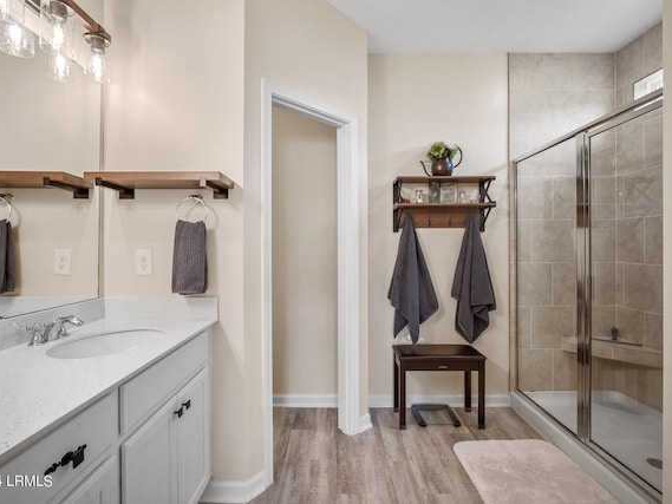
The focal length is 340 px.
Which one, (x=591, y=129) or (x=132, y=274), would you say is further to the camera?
(x=591, y=129)

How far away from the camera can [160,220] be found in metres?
1.73

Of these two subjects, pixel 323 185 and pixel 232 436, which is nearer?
pixel 232 436

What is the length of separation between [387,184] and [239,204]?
1.43 m

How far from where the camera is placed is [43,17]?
1.34 m

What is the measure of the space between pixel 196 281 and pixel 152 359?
21.3 inches

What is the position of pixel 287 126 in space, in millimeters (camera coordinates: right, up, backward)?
(-384, 993, -2737)

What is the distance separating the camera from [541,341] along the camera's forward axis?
103 inches

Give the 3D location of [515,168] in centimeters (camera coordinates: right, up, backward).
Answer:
(143, 67, -275)

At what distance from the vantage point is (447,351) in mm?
2502

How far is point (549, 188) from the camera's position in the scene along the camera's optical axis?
2.48m

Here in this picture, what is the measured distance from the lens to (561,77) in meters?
2.75

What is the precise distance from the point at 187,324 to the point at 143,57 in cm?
134

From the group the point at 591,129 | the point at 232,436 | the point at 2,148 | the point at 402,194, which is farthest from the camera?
the point at 402,194

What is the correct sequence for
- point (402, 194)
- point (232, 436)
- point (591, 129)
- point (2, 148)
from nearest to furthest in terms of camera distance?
point (2, 148) < point (232, 436) < point (591, 129) < point (402, 194)

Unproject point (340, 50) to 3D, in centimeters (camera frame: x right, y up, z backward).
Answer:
(3, 132, -226)

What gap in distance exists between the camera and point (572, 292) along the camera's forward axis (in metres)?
2.27

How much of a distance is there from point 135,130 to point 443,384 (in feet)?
8.92

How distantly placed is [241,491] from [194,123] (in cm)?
184

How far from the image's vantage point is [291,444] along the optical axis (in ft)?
7.25

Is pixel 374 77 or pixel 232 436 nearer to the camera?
pixel 232 436

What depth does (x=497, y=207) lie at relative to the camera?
2781mm

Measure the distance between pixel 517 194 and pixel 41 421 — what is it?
2988 millimetres
